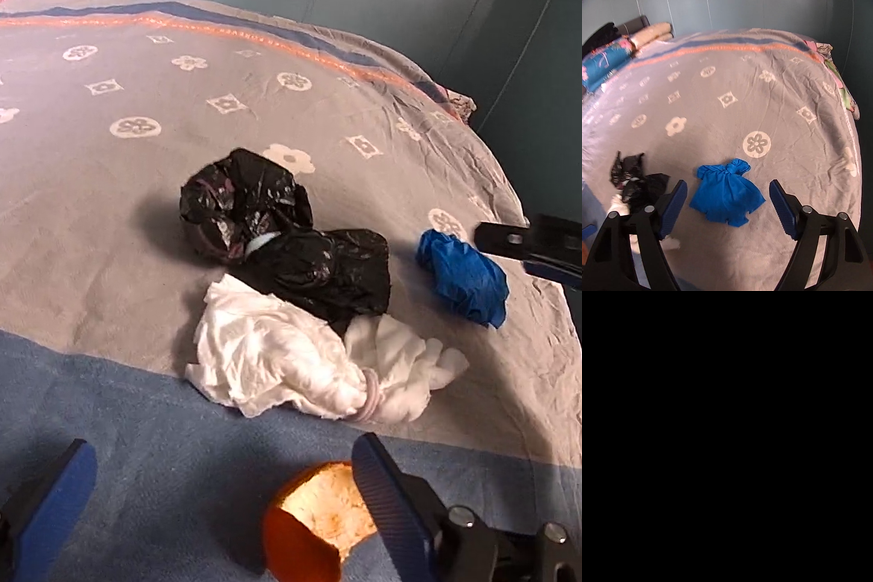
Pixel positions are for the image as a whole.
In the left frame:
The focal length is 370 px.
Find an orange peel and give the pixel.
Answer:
(314, 531)

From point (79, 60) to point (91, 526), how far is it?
0.493m

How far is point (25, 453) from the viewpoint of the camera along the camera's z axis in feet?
0.318

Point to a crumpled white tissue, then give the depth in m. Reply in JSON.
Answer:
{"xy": [296, 356], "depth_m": 0.141}

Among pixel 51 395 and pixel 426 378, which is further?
pixel 426 378

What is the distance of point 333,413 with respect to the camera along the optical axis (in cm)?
14.2

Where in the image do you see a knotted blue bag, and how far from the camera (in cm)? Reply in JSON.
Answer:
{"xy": [462, 274], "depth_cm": 23.7}

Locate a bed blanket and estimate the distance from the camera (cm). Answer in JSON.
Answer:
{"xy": [43, 187], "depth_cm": 19.6}

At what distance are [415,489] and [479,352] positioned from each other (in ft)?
0.582

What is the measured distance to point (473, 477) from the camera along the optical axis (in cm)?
15.9

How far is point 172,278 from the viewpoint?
17.9 cm

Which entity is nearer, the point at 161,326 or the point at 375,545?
the point at 375,545

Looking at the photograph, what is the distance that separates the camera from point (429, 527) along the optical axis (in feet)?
0.215

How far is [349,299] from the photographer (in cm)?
18.6

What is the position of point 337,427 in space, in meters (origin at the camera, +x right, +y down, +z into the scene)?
(0.021, 0.058, 0.153)

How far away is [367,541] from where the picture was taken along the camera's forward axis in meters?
0.122

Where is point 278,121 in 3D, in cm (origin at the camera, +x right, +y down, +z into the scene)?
(-0.7, -17.2, 34.7)

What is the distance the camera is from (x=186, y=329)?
0.524 ft

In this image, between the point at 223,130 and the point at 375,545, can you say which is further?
the point at 223,130

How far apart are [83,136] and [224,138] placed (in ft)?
0.388

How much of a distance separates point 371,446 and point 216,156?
243 mm

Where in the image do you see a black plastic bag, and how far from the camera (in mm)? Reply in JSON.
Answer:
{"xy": [286, 240], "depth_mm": 187}
